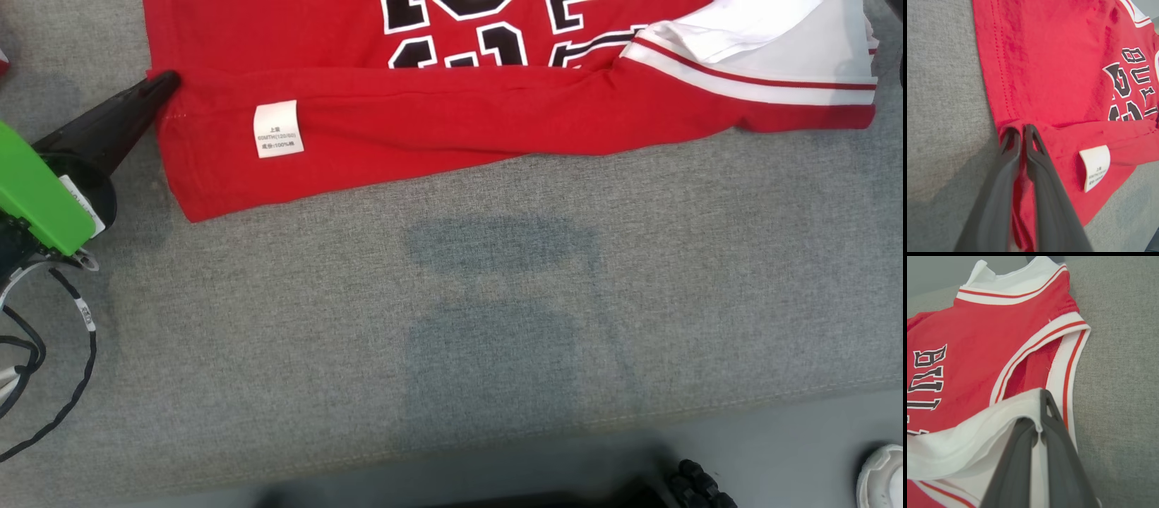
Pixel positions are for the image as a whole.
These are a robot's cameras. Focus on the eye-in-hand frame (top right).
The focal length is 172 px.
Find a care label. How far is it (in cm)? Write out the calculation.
Pixel: (1095, 166)
Edges: (1093, 147), (1098, 182)
Span in the image = √((1098 - 1093)² + (182 - 147)²) = 35 px
Physical span ≈ 2.7 cm
Distance = focal length × physical span / span in the image = 172 × 2.7 / 35 = 13.3 cm
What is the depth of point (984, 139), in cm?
9.8
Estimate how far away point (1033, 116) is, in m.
0.118
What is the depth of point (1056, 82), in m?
0.138
